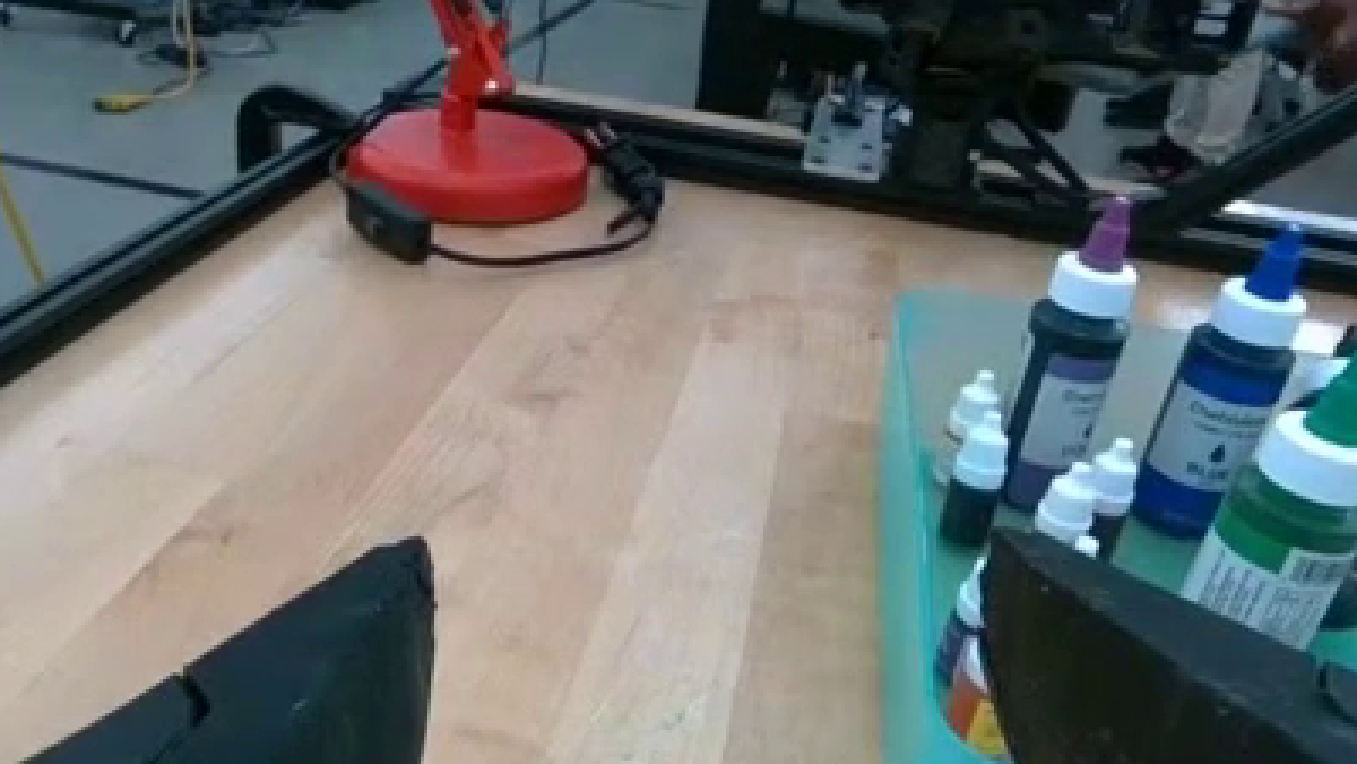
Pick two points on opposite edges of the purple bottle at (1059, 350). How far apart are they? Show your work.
Real size ≈ 2.9 cm
Endpoints: (1026, 339), (1113, 369)
Size in pixels = √((1113 - 1026)² + (369 - 339)²) = 92 px
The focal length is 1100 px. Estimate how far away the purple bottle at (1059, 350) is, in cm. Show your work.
Distance from the camera = focal length × real size / size in pixels = 1100 × 2.9 / 92 = 34.7 cm
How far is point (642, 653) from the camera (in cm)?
32.9
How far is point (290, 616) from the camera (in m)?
0.086
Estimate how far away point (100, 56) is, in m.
3.967
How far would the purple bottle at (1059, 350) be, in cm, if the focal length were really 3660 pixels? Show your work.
Distance from the camera = focal length × real size / size in pixels = 3660 × 2.9 / 92 = 115.4 cm
